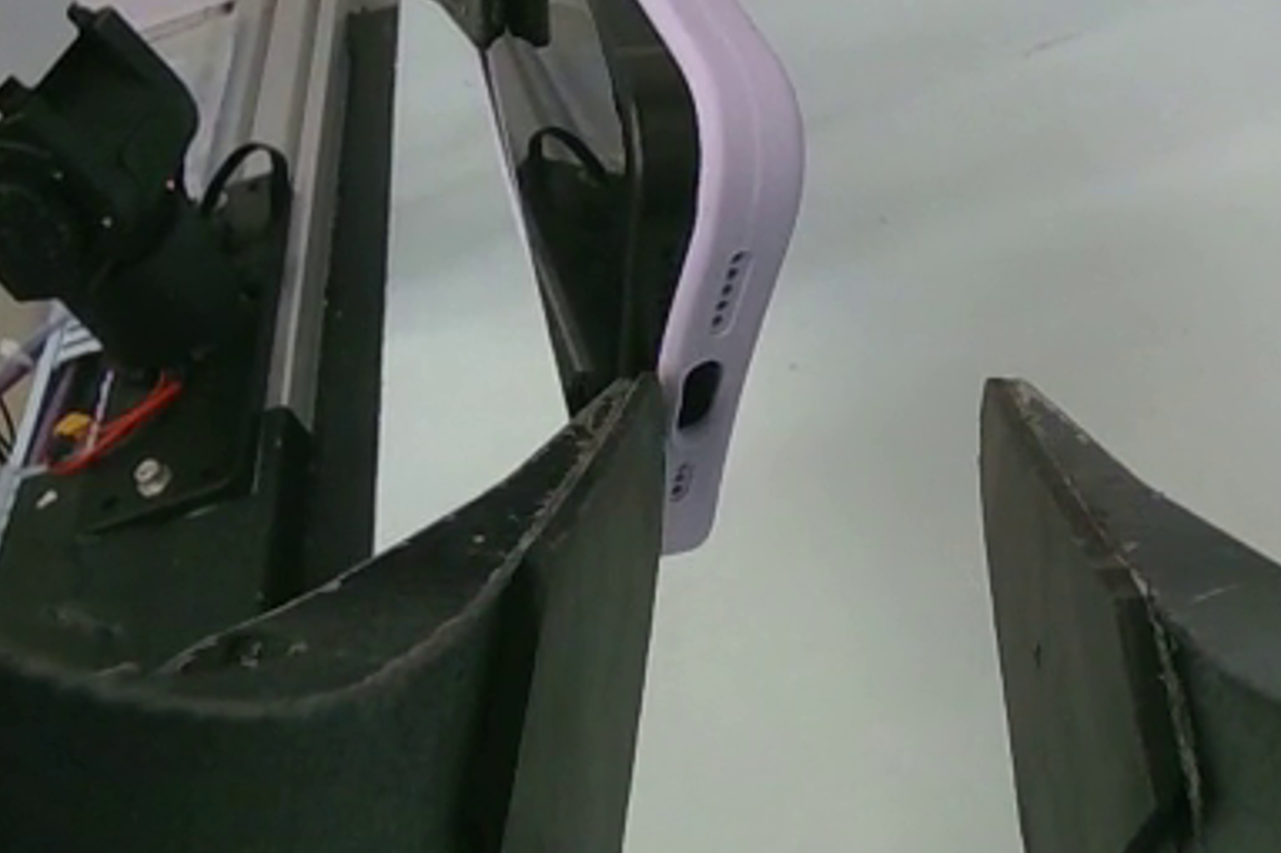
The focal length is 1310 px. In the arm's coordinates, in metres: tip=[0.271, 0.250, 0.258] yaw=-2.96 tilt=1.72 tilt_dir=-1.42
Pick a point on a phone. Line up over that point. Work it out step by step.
Phone: pixel (650, 115)
Where the gripper would land: (820, 403)
Offset right in the image ≈ -0.010 m
Offset up in the image ≈ 0.010 m
Image right, in the arm's axes = (cos(yaw), sin(yaw)) = (cos(-2.96), sin(-2.96)) = (-0.984, -0.181)
Image up, in the arm's axes = (-sin(yaw), cos(yaw)) = (0.181, -0.984)
Move = offset right × image right + offset up × image up = -0.010 × (-0.984, -0.181) + 0.010 × (0.181, -0.984) = (0.012, -0.008) m
New position = tip + move = (0.271, 0.250) + (0.012, -0.008) = (0.283, 0.242) m
Distance to move = √(0.012² + (-0.008)²) = 0.014 m
Lined up before the move (within 0.02 m)? 0.014 < 0.02, so yes
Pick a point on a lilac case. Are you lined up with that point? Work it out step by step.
Lilac case: pixel (730, 65)
Where the gripper would land: (820, 403)
Offset right in the image ≈ -0.001 m
Offset up in the image ≈ 0.012 m
Image right, in the arm's axes = (cos(yaw), sin(yaw)) = (cos(-2.96), sin(-2.96)) = (-0.984, -0.181)
Image up, in the arm's axes = (-sin(yaw), cos(yaw)) = (0.181, -0.984)
Move = offset right × image right + offset up × image up = -0.001 × (-0.984, -0.181) + 0.012 × (0.181, -0.984) = (0.003, -0.012) m
New position = tip + move = (0.271, 0.250) + (0.003, -0.012) = (0.274, 0.238) m
Distance to move = √(0.003² + (-0.012)²) = 0.012 m
Lined up (within 0.02 m)? 0.012 < 0.02, so yes
